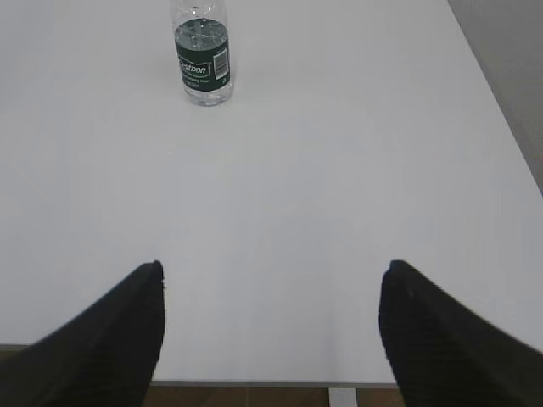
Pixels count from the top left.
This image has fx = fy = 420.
How much further from the lens than the point at [205, 370] is the point at [340, 55]? Use inches. A rough figure will do. Tell me briefly. -> Around 10 in, I think.
How much further from the lens than the point at [340, 329] is the point at [157, 233]? Use inches. A rough figure will do. Tell me briefly. -> Around 2 in, I think.
How much further from the lens than the point at [78, 205] is the point at [483, 45]? Use inches. A rough figure will do. Tell me briefly. -> Around 9 in, I think.
